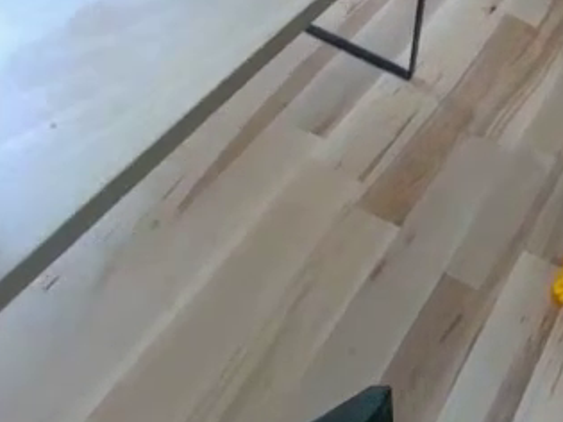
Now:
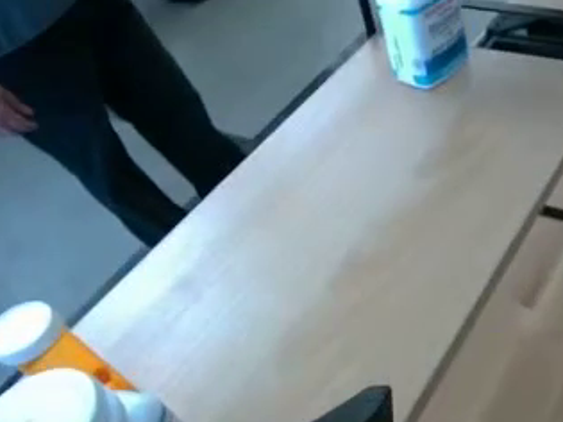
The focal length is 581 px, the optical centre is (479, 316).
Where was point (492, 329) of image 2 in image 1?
[277, 151]
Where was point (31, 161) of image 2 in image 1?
out of view
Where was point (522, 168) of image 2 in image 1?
out of view
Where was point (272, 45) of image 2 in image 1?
out of view
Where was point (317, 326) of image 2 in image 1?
[46, 61]
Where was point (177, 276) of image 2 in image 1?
out of view
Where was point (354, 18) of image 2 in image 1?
out of view
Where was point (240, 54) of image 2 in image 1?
out of view
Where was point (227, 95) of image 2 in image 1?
out of view
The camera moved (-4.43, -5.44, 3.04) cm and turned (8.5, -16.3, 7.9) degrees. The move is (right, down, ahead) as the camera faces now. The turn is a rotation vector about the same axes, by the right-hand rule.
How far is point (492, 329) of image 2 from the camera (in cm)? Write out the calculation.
In image 1: (277, 151)
Lens distortion: small
Without the rotation = (277, 151) rotated by (-8.5, 16.3, -7.9) degrees = (440, 264)
Shift in y = 264 - 329 = -65 px
Pixels from centre = 264 - 316 = -52 px
Depth = (focal length × move down - pixels from centre × move ahead) / shift = (581 × (-5.44) - (-52) × 3.04) / (-65) = (-3160.64 - (-158.08)) / (-65) = -3002.56 / (-65) = 46.2 cm
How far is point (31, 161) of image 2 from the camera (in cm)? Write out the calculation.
In image 1: out of view, so can't triangulate
Estimated depth ≈ 224.0 cm
